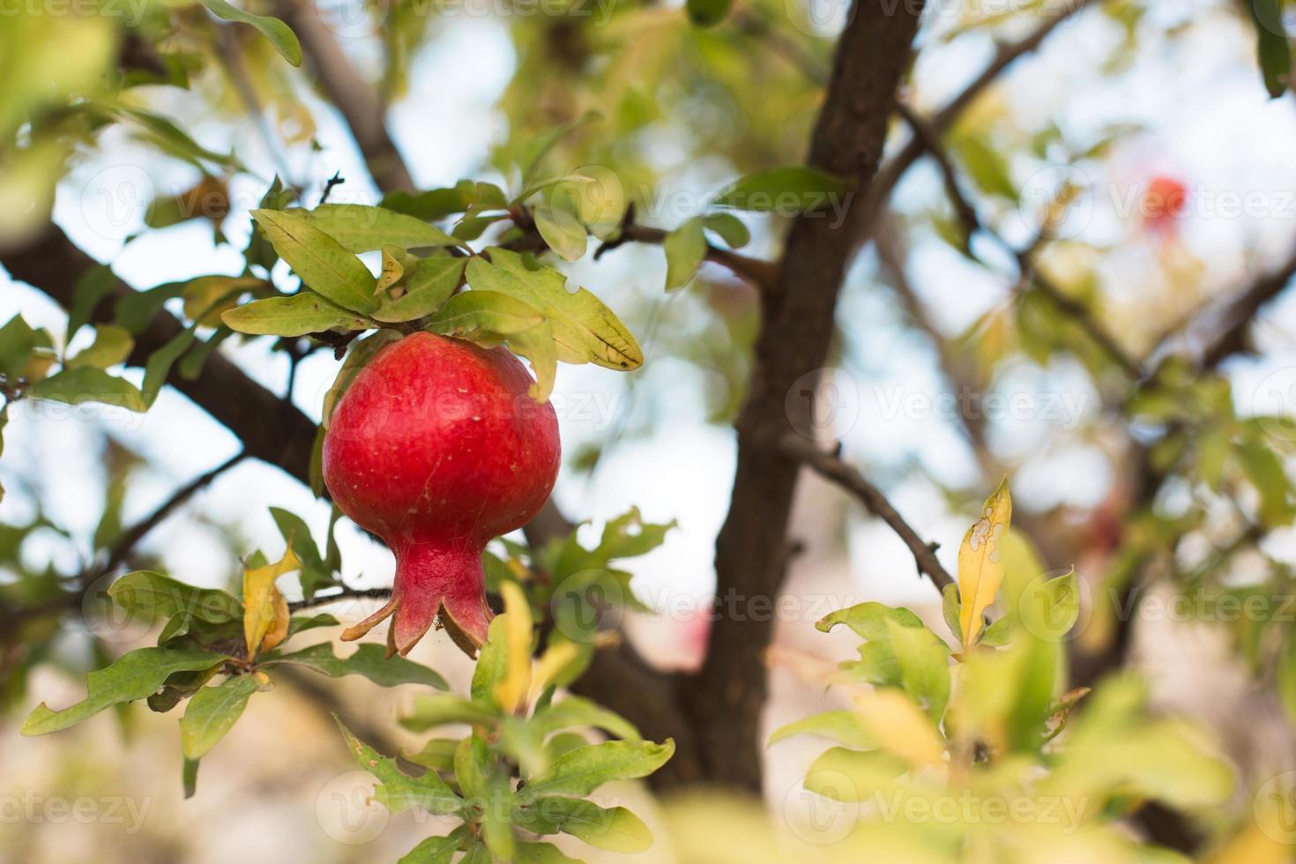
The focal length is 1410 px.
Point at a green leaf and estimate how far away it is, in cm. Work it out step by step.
Pixel: (121, 684)
Edges: (22, 728), (225, 656)
Span in pixels = sqrt((225 - 22)^2 + (728 - 656)^2) = 215 px
True span: about 6.6 cm
Depth = focal length * true span / span in pixels = 1410 * 6.6 / 215 = 43.3 cm
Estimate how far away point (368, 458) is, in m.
0.425
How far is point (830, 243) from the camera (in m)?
0.624
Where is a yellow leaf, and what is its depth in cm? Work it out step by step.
Pixel: (982, 561)
Edges: (964, 648), (1003, 478)
Span in pixels = sqrt((1003 - 964)^2 + (648 - 478)^2) = 174 px
True span: about 5.1 cm
Depth = focal length * true span / span in pixels = 1410 * 5.1 / 174 = 41.3 cm
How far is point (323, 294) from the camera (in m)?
0.437
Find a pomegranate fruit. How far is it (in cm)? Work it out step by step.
Pixel: (438, 475)
Edges: (407, 651), (449, 338)
Span in pixels = sqrt((449 - 407)^2 + (651 - 338)^2) = 316 px
True span: about 9.7 cm
Depth = focal length * true span / span in pixels = 1410 * 9.7 / 316 = 43.3 cm
